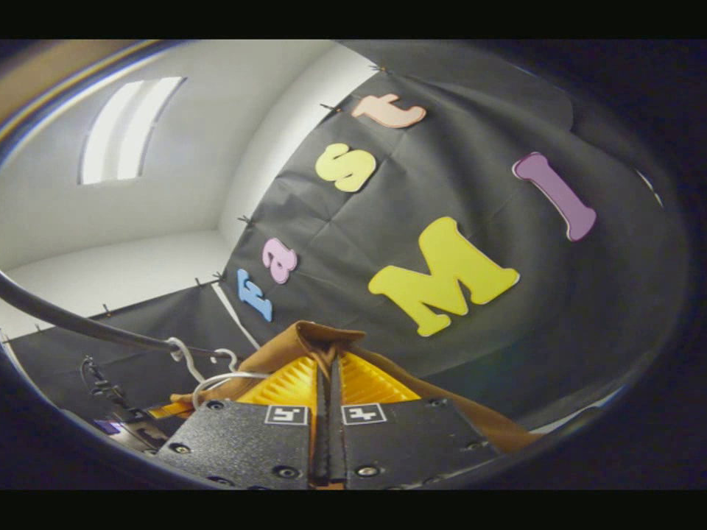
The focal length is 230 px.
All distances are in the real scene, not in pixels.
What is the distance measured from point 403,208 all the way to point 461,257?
0.20m

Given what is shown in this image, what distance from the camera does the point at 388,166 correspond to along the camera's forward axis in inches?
21.03

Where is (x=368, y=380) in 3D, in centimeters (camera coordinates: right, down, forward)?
(1.0, 6.6, 9.9)

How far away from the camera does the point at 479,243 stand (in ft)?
1.50

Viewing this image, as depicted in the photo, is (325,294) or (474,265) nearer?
(474,265)

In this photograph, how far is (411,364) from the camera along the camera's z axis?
2.255ft

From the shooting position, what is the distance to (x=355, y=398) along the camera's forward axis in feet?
0.27

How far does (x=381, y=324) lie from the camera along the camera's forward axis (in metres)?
0.72

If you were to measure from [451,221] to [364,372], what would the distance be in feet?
1.56

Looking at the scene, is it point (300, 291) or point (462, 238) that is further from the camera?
point (300, 291)

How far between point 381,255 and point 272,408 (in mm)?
586

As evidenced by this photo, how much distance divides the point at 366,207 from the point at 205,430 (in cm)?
62.7

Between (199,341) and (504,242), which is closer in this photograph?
(504,242)

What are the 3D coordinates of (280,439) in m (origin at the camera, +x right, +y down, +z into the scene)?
(-0.021, 0.063, 0.046)

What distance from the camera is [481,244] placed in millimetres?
453

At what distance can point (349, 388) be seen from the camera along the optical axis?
9.2 cm

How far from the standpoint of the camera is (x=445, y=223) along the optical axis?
0.49m
